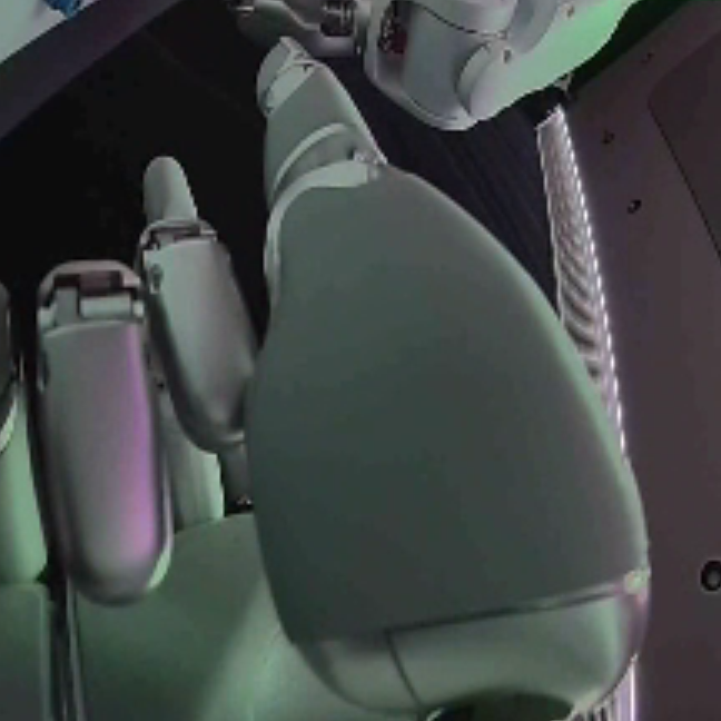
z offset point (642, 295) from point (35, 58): 1.39 metres
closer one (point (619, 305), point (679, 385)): point (679, 385)
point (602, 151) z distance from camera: 2.11 metres
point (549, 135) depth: 2.48 metres
